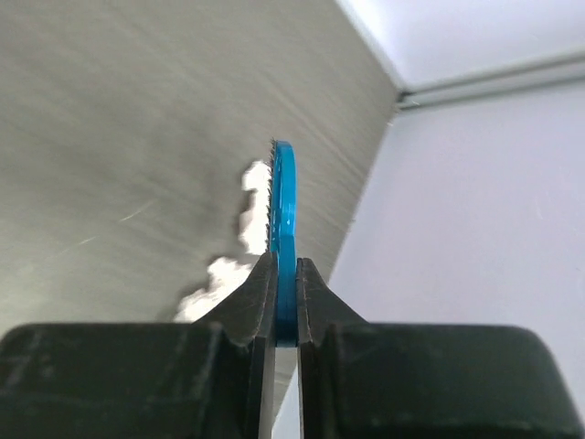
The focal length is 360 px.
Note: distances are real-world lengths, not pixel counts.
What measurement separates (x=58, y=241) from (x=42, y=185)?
0.128 ft

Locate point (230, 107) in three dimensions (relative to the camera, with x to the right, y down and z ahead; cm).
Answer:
(-5.7, -10.1, 32.2)

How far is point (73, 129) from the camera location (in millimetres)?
242

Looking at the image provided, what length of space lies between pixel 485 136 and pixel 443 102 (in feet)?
0.30

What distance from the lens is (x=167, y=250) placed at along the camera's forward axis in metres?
0.29

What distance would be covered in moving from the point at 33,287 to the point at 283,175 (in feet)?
0.65

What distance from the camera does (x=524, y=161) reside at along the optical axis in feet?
1.26

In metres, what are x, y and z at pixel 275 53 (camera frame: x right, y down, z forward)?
(-0.018, -0.163, 0.351)

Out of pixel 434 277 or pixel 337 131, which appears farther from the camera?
pixel 337 131

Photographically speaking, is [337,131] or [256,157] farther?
[337,131]

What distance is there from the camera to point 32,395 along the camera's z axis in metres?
0.03

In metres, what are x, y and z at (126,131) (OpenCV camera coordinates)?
(-0.125, -0.065, 0.265)

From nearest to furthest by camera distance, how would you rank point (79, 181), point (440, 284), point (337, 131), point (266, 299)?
point (266, 299), point (79, 181), point (440, 284), point (337, 131)

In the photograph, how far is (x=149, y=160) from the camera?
0.28 meters

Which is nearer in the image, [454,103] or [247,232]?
[247,232]

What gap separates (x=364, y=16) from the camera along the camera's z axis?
0.44 meters

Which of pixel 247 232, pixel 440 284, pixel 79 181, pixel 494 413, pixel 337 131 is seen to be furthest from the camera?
pixel 337 131

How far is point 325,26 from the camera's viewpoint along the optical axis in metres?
0.40

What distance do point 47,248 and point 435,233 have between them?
37.2cm

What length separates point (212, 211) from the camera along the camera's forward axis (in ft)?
1.04

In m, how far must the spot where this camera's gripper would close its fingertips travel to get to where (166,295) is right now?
0.18

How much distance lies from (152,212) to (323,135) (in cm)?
21.0

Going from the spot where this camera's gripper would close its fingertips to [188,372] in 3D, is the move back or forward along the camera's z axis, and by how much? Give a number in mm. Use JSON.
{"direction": "back", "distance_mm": 112}

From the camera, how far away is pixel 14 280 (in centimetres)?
22.6

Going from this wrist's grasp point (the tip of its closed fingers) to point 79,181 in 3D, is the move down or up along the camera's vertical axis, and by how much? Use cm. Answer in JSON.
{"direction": "up", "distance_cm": 4.4}

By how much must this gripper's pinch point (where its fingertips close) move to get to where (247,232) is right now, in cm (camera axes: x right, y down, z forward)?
(-4.2, -0.5, 19.4)

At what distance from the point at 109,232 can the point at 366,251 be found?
0.990 ft
